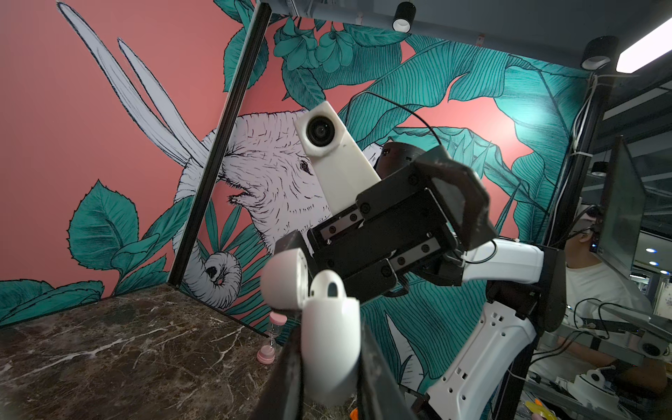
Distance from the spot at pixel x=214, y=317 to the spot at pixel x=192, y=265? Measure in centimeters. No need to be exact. Roughly 25 centimeters.
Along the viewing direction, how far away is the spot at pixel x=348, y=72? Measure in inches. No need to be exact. Roughly 30 inches.
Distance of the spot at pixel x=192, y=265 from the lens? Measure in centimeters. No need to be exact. Roughly 83 centimeters.
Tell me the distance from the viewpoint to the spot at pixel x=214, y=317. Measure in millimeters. Roughly 660 millimeters.
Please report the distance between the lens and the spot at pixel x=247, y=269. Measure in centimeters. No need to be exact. Roughly 78 centimeters.
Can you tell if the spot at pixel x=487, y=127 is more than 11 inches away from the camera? Yes.
